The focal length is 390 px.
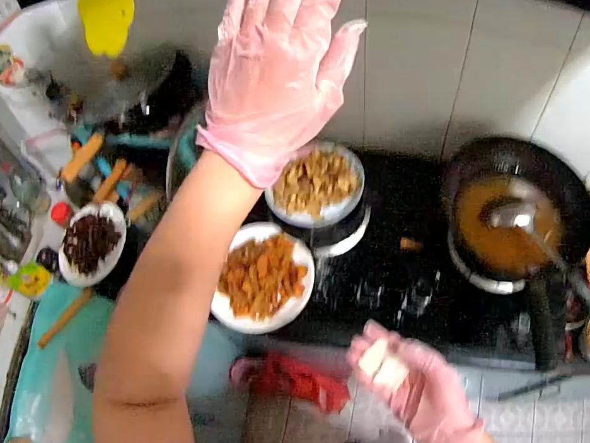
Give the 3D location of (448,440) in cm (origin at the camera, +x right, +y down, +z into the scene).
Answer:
(14.5, 22.4, 32.5)

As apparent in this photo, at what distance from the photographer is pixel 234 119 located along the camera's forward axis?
9.49 inches

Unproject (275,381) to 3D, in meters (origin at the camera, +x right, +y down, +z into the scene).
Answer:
(-0.075, 0.494, 1.140)

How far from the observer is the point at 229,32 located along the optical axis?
0.234 m

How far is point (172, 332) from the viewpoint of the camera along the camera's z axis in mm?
267

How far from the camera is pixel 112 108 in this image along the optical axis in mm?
752

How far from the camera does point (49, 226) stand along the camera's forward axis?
35.92 inches

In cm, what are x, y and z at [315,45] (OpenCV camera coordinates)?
(0.9, -10.7, 22.0)

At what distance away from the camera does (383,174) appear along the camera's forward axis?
0.843m

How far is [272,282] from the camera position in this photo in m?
0.738

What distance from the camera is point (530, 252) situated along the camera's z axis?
26.52 inches

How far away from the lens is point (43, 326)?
2.734ft

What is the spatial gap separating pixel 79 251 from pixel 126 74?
0.450 meters
